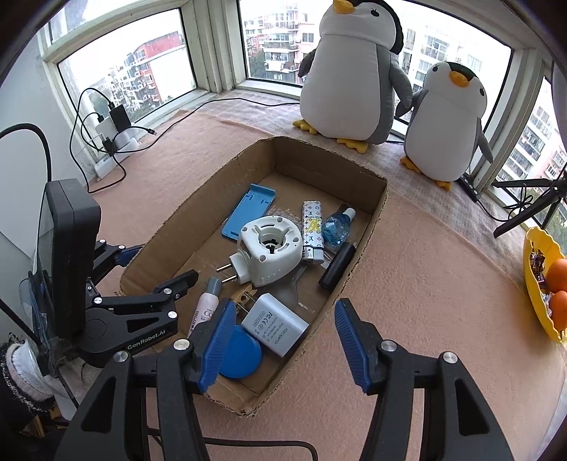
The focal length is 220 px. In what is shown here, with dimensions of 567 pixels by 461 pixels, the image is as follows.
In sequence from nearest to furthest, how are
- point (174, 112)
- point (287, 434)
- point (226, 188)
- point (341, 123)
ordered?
point (287, 434) < point (226, 188) < point (341, 123) < point (174, 112)

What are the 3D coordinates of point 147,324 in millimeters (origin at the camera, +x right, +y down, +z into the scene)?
(-98, 56, 128)

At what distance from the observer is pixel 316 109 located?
12.92 inches

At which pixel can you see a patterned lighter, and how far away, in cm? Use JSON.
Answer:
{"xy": [312, 231], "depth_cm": 23.1}

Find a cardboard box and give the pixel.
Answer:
[365, 227]

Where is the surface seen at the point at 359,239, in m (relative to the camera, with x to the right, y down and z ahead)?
(0.086, -0.007, 0.242)

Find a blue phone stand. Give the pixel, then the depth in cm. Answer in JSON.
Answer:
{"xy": [247, 211], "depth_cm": 26.2}

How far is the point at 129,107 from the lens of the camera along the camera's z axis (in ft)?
1.25

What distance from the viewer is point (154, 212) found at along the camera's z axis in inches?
11.35

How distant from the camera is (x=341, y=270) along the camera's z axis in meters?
0.21

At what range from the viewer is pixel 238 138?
1.220 feet

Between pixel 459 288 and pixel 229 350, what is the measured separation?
0.905 ft

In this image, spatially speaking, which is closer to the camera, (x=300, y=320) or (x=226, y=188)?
(x=300, y=320)

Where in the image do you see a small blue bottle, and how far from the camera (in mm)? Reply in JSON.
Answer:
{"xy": [336, 227], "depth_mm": 225}

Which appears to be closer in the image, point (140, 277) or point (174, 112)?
point (140, 277)

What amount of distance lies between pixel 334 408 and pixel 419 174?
37.0 centimetres

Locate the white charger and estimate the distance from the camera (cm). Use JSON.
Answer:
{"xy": [274, 324], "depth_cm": 17.0}

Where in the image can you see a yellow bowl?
(538,284)

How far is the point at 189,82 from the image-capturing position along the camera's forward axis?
0.48 meters

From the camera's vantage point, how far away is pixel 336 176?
25.6 cm

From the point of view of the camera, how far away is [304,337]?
180mm

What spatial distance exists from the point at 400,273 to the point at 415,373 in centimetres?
18.4

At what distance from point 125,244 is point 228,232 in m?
0.17
